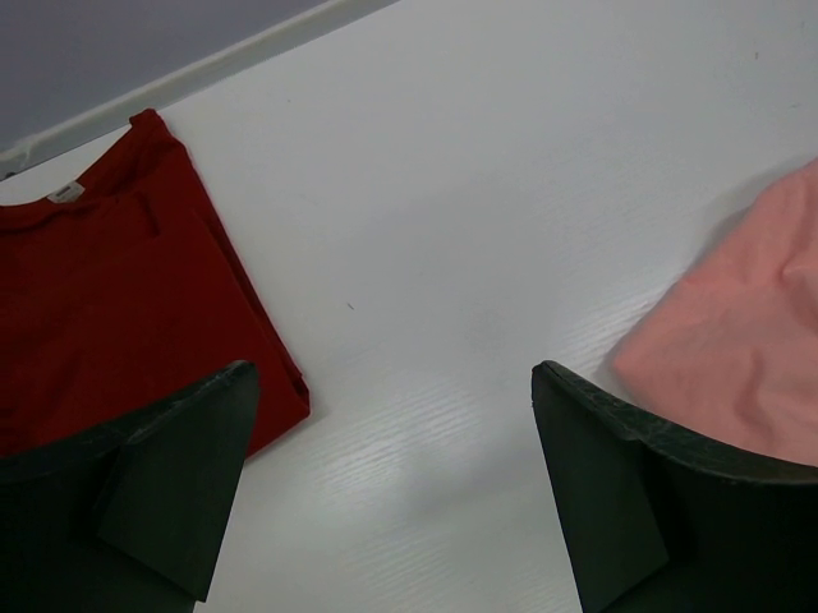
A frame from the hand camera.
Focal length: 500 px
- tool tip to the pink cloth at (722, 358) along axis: 8.4 cm
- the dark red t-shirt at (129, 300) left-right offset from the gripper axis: left 19.6 cm
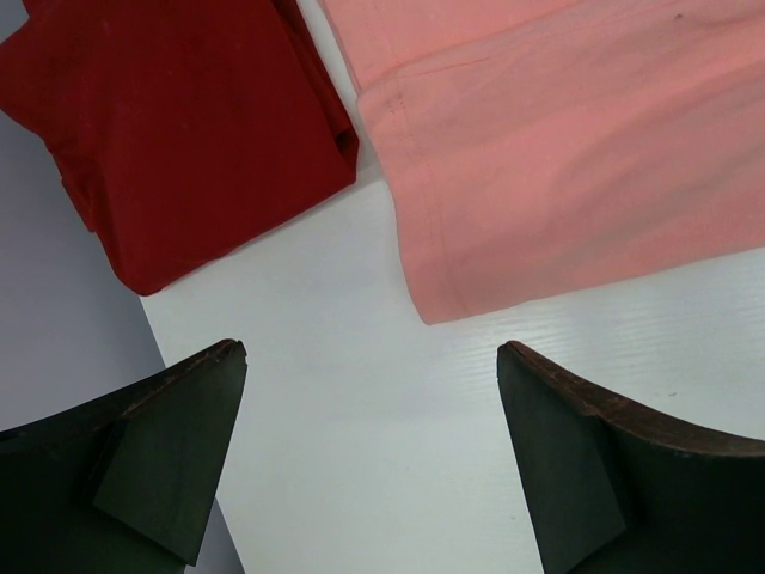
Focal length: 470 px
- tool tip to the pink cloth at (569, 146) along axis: 11.0 cm
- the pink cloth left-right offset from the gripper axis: right 9.3 cm
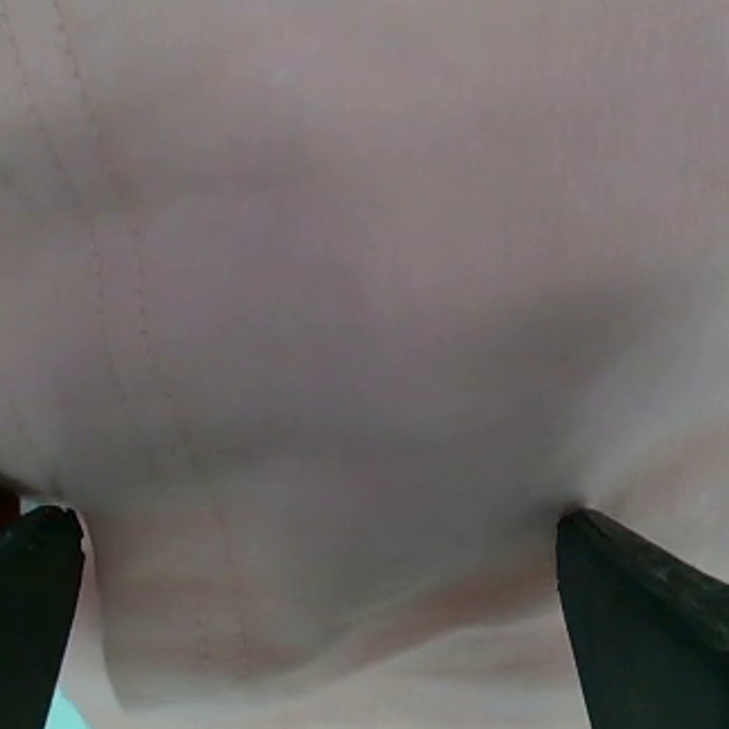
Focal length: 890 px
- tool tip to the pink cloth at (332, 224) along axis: 2.1 cm
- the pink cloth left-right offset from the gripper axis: right 0.4 cm
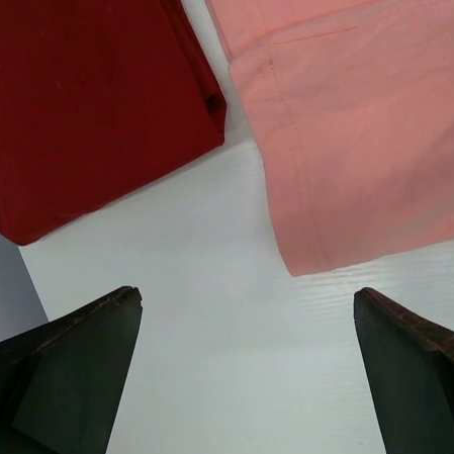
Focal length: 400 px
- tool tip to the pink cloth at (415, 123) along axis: 9.6 cm
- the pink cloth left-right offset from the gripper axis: right 8.6 cm
